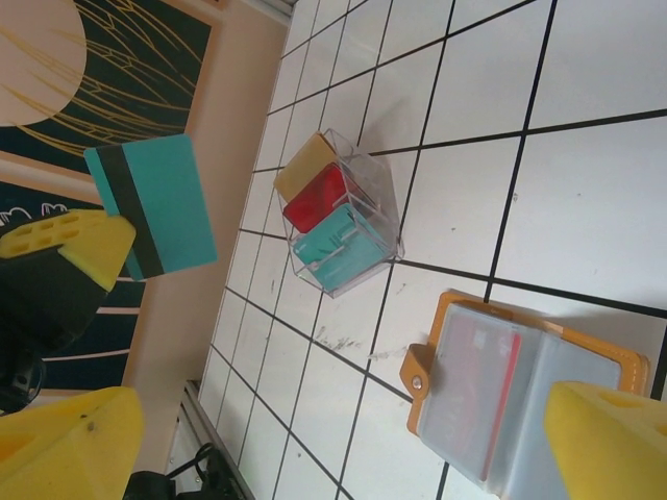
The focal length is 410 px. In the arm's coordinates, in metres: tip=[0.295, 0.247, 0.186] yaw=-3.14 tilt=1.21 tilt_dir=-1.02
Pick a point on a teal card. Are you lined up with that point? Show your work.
Teal card: pixel (156, 208)
Where the gripper would land, going straight down: (659, 427)
Offset right in the picture ≈ -0.140 m
Offset up in the picture ≈ 0.119 m
Picture right, in the arm's axes = (cos(yaw), sin(yaw)) = (cos(-3.14), sin(-3.14)) = (-1.000, -0.002)
Picture up, in the arm's axes = (-sin(yaw), cos(yaw)) = (0.002, -1.000)
Move = offset right · picture right + offset up · picture up = -0.140 · (-1.000, -0.002) + 0.119 · (0.002, -1.000) = (0.140, -0.119) m
Goal = tip + move = (0.295, 0.247) + (0.140, -0.119) = (0.435, 0.128) m
Length of the move = √(0.140² + (-0.119)²) = 0.184 m
Lined up (within 0.02 m)? 0.184 ≥ 0.02, so no
